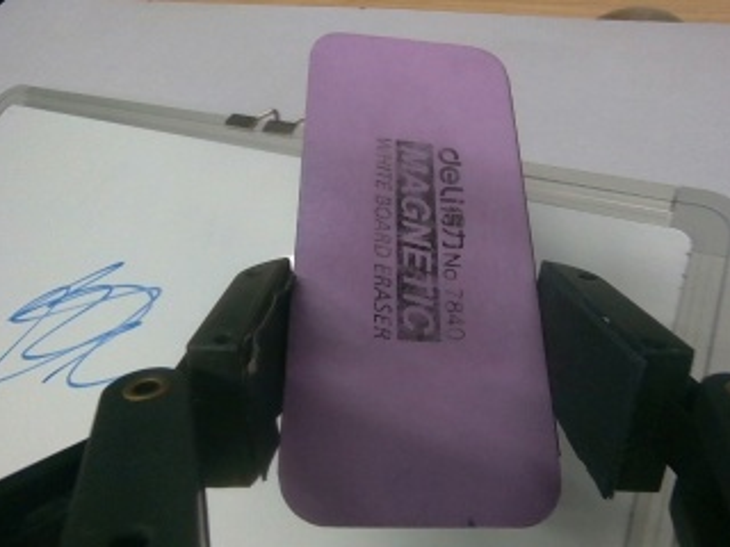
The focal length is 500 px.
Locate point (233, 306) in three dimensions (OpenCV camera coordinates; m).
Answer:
(-0.021, 0.005, 0.081)

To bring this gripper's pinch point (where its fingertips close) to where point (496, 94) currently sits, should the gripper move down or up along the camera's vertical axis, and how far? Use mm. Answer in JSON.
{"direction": "up", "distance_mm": 49}

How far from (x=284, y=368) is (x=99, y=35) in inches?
16.17

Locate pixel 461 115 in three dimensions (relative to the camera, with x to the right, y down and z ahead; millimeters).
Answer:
(22, -36, 113)

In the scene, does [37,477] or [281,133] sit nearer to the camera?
[37,477]

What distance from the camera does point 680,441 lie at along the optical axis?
0.068 metres

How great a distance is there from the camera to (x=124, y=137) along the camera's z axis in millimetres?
287

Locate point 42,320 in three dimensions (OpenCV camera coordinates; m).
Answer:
(-0.154, 0.022, 0.234)

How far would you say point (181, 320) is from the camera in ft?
0.691

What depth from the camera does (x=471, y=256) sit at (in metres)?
0.096

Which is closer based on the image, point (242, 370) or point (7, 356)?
point (242, 370)

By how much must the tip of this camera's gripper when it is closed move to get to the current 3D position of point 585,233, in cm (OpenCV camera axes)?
(7.1, -2.1, 6.7)

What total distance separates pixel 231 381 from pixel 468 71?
94 millimetres

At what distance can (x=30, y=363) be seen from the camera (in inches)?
8.77

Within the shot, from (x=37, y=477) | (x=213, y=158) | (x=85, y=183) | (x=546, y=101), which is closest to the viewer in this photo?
(x=37, y=477)

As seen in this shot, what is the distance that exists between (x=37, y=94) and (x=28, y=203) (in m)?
0.106

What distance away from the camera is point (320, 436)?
8.4 centimetres

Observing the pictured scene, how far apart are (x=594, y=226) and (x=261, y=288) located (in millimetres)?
139

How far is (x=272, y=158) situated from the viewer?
0.244 m

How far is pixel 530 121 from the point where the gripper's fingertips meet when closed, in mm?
150

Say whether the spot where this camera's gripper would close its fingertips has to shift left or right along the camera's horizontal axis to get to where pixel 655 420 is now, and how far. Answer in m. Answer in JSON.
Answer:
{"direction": "right", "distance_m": 0.032}

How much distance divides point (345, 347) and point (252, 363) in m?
0.021

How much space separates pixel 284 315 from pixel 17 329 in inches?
8.45

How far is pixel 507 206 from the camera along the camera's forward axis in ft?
0.330

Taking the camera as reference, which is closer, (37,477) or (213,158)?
(37,477)

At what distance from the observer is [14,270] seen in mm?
258

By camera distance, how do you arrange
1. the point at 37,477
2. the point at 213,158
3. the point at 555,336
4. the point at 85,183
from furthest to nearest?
the point at 85,183
the point at 213,158
the point at 555,336
the point at 37,477
